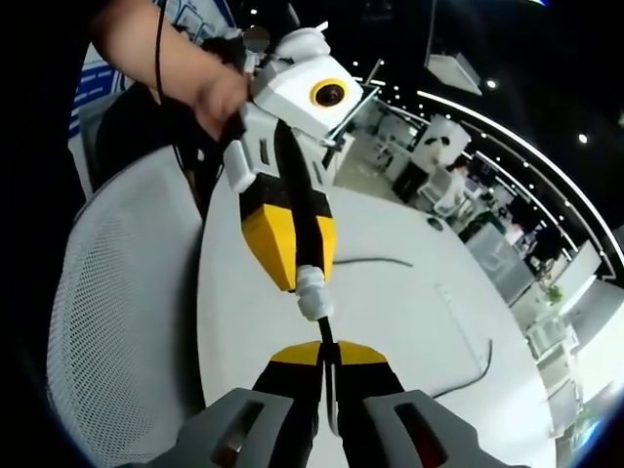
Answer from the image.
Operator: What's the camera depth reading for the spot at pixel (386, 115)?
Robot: 449.6 centimeters
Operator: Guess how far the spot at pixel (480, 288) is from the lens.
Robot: 63.3 centimeters
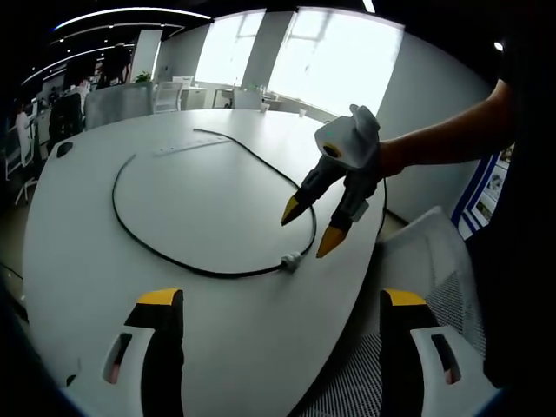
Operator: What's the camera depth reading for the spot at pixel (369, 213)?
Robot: 48.9 centimeters
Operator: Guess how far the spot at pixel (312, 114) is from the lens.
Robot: 254.0 centimeters
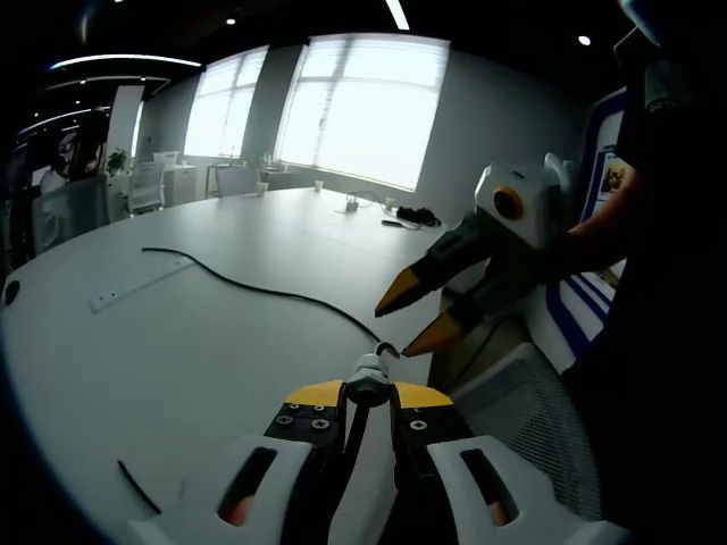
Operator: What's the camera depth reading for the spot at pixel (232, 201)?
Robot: 107.9 centimeters
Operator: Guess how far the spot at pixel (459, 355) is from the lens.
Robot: 163.2 centimeters
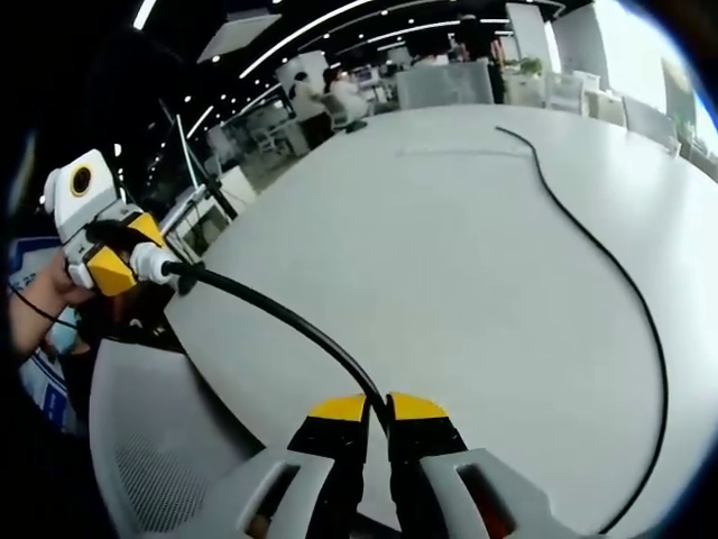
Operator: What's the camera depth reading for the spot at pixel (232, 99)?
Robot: 344.6 centimeters
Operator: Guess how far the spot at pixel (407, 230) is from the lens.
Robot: 30.9 centimeters
